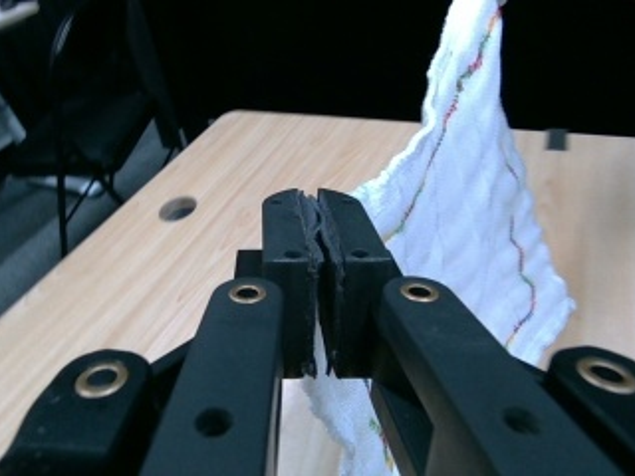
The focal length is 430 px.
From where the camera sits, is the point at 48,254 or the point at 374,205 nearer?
the point at 374,205

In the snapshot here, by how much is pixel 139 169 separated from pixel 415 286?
192.1 cm

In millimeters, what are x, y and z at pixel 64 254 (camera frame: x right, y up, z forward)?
(-883, -59, 1420)

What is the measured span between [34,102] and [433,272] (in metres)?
2.12

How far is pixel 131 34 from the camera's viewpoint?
1.32m

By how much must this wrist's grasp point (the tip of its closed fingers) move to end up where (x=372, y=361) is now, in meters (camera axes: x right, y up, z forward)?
(0.011, -0.019, -0.023)

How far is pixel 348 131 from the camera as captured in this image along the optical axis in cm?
61.2

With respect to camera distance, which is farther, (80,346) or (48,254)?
(48,254)

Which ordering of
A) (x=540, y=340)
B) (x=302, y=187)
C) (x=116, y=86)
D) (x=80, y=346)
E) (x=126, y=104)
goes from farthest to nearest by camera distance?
(x=116, y=86) → (x=126, y=104) → (x=302, y=187) → (x=80, y=346) → (x=540, y=340)

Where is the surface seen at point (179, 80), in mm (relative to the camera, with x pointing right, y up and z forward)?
(-454, 519, 1373)

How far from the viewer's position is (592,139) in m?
0.53

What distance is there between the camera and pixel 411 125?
1.972 feet

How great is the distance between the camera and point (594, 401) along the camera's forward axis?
0.06 meters

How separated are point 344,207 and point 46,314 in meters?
0.43

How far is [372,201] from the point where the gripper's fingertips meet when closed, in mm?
51

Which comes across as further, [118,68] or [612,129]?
[118,68]

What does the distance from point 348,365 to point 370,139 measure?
52.5 cm

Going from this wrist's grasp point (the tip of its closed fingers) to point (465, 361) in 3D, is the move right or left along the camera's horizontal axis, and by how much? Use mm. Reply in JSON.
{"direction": "right", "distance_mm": 20}

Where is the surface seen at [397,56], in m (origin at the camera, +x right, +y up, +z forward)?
(0.168, 0.385, 0.926)

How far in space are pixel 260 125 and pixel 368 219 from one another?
59.4cm

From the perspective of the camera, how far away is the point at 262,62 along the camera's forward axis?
44.55 inches

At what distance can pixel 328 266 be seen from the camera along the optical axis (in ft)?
0.30

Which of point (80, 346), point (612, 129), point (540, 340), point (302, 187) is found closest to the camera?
point (540, 340)

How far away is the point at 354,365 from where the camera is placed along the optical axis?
9.4cm

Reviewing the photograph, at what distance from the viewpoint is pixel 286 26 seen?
1.02 meters

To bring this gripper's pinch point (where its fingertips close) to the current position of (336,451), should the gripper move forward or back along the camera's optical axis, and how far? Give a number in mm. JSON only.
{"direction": "forward", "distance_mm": 182}

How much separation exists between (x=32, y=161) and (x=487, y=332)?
4.685 ft
